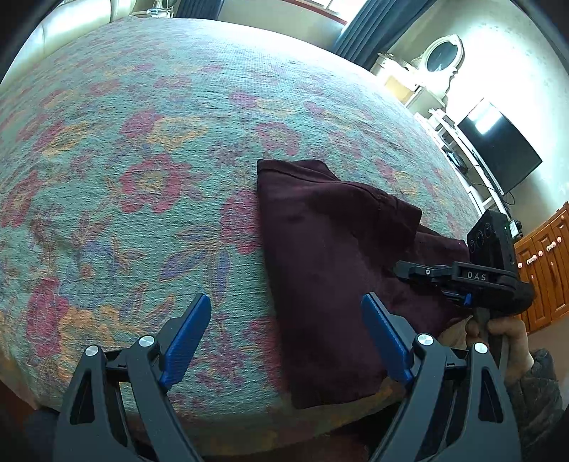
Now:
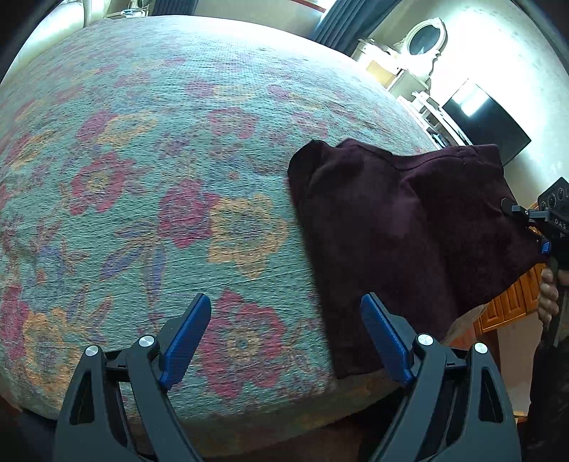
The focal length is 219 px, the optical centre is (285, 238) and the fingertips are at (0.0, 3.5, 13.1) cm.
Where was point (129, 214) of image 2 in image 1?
[189, 218]
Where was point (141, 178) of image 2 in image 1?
[199, 183]
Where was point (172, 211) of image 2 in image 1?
[233, 218]
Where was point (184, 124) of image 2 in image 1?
[235, 134]
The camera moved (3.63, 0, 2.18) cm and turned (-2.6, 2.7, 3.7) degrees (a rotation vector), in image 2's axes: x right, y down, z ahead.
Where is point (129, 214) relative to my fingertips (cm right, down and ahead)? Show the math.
Match in image 1: (189, 218)
Lens distortion: too large to triangulate
Estimated depth ≈ 13.8 cm
Right of the camera ≈ -12.1 cm
Down from the camera ≈ -1.8 cm
Offset = (right, down, depth) − fingertips = (-12.1, -1.8, 13.8) − (0.0, 3.5, 13.1) = (-12.1, -5.3, 0.7) cm
If I closed now, would that point be between the fingertips? no
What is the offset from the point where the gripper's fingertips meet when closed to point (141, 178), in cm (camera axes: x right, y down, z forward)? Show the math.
Match in image 1: (199, 183)
Lens distortion: too large to triangulate
Estimated depth ≈ 15.8 cm
Right of the camera ≈ -12.7 cm
Down from the camera ≈ -5.3 cm
Offset = (right, down, depth) − fingertips = (-12.7, -5.3, 15.8) − (0.0, 3.5, 13.1) = (-12.7, -8.8, 2.7) cm
If I closed now, would that point be between the fingertips? no
